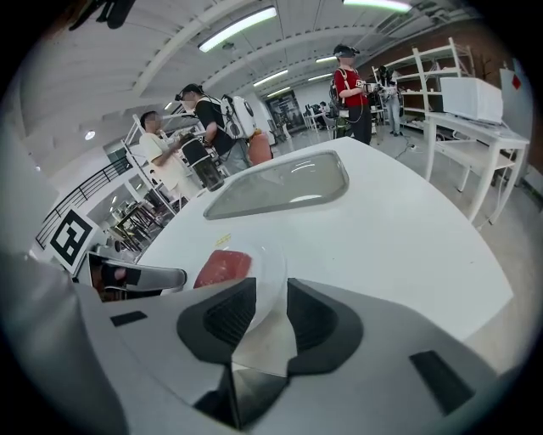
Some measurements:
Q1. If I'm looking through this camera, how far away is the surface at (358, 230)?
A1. About 13.3 cm

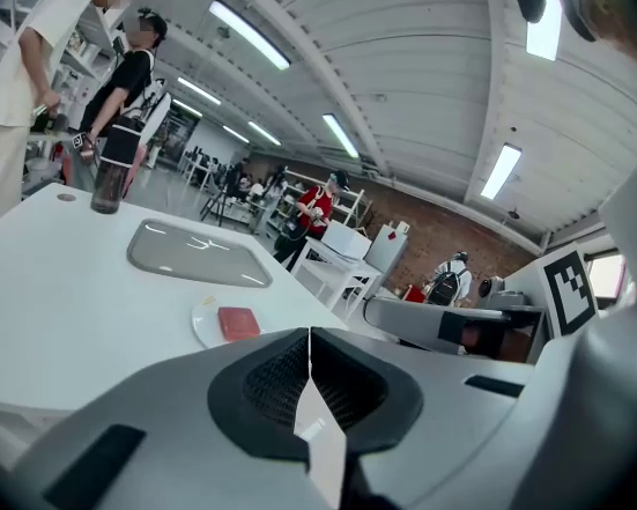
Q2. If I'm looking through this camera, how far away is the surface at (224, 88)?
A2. About 284.7 cm

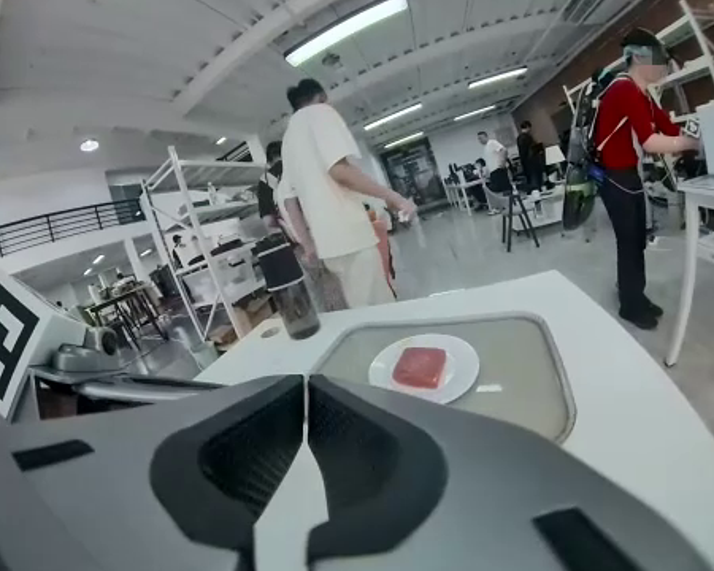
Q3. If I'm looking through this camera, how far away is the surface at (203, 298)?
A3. About 190.8 cm

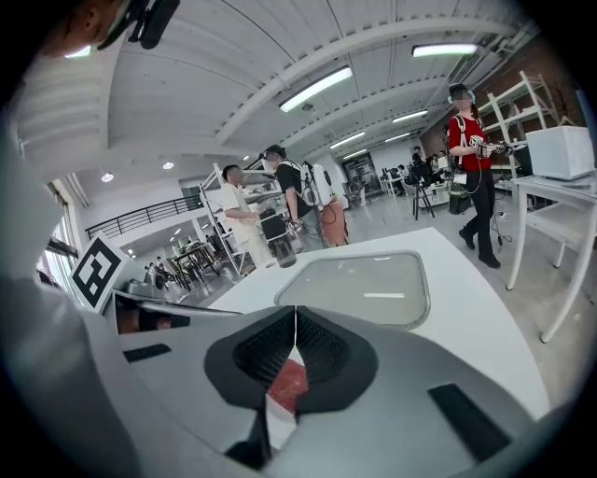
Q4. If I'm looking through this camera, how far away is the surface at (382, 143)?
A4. About 422.0 cm

